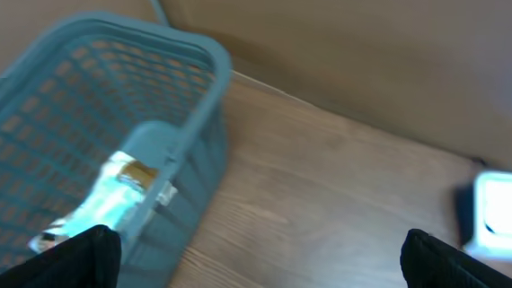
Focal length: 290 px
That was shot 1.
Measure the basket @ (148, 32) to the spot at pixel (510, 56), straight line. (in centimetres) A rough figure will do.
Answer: The distance is about 49 cm.
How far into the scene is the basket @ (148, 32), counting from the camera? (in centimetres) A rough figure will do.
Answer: I'd estimate 40 cm.
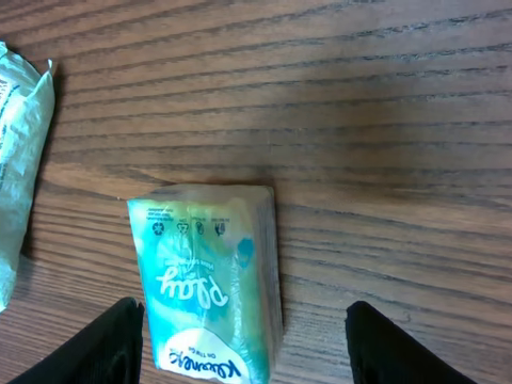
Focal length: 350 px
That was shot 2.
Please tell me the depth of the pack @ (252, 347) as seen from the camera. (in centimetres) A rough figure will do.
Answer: Estimated at 12 cm.
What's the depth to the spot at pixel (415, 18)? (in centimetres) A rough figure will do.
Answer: It's about 11 cm away.
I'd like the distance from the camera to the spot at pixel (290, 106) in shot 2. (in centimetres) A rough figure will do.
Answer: I'd estimate 13 cm.
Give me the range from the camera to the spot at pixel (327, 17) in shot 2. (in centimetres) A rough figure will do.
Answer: Around 12 cm.
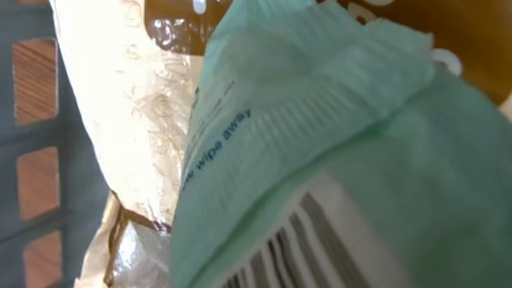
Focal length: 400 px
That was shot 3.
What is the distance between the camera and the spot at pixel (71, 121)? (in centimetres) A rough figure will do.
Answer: Looks like 13 cm.
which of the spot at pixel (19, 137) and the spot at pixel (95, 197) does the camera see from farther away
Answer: My answer is the spot at pixel (95, 197).
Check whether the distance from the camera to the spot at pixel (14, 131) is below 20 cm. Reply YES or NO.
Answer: YES.
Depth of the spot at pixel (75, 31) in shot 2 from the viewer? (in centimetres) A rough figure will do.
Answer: It's 14 cm away.
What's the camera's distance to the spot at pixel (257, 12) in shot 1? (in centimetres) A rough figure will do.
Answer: Approximately 55 cm.
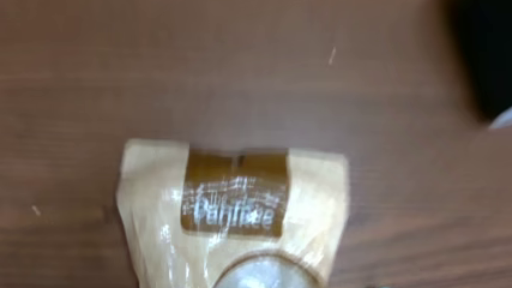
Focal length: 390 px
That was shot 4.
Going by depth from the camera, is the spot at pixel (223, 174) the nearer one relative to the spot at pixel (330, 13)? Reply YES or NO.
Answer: YES.
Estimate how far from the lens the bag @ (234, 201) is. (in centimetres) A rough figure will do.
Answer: The bag @ (234, 201) sits about 25 cm away.
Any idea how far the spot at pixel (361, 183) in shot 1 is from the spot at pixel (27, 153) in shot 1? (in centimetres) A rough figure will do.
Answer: About 57 cm apart.
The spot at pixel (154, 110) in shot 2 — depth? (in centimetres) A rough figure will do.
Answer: Estimated at 14 cm.
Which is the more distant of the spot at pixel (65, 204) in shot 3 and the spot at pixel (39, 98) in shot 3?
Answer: The more distant is the spot at pixel (65, 204) in shot 3.
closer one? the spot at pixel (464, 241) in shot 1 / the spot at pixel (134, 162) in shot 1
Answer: The nearer one is the spot at pixel (464, 241) in shot 1.
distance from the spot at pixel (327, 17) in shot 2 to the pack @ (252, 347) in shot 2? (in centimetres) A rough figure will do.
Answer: About 12 cm apart.
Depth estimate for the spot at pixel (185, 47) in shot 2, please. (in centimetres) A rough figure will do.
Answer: 13 cm.
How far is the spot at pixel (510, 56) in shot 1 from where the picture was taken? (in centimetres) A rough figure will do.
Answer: I'd say 38 cm.
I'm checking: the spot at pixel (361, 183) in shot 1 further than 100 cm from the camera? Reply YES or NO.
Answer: NO.
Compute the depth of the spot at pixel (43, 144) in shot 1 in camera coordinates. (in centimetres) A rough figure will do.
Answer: I'd say 46 cm.
